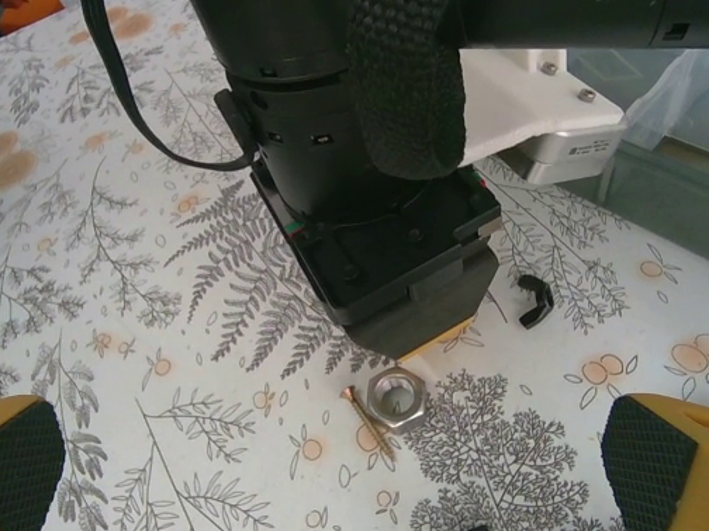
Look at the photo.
If someone pokes the left side of the wing nut @ <543, 299> from the camera's perspective, does it slide farther or closer with respect to the silver hex nut @ <395, 398>?
[A] farther [B] closer

[A]

Which side of the wing nut @ <543, 299> is the silver hex nut @ <395, 398> on, right or left?
[A] left [B] right

[A]

Rejecting the object shown lower in the frame, which of the wing nut @ <543, 299> or the thin screw @ <367, 419> would be chosen?
[A] the wing nut [B] the thin screw

[A]

